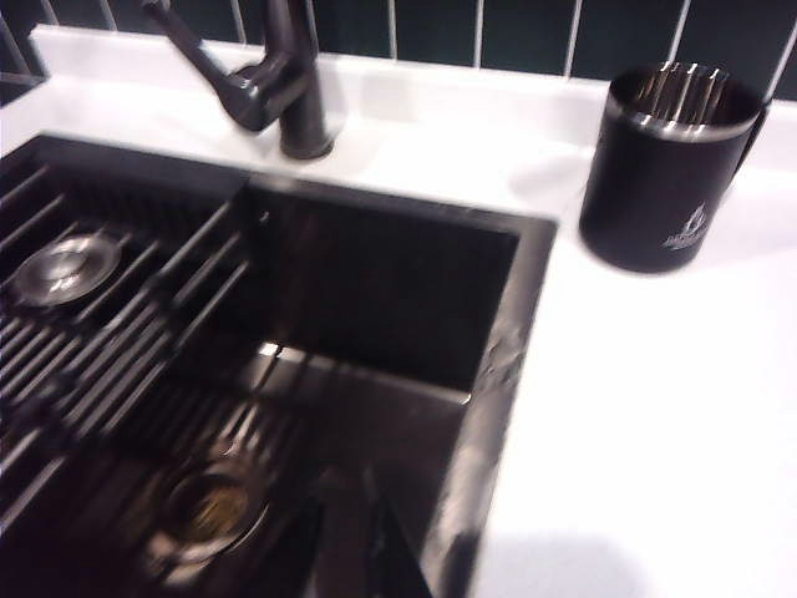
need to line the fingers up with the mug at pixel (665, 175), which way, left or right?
Should be right.

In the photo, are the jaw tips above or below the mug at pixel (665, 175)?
In the photo, the jaw tips are below the mug at pixel (665, 175).

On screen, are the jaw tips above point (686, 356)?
No.

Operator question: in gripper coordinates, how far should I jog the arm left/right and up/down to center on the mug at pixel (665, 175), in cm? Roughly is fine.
The gripper should go 15 cm right and 3 cm down.

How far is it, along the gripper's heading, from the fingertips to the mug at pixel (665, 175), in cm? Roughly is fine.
Still 26 cm.

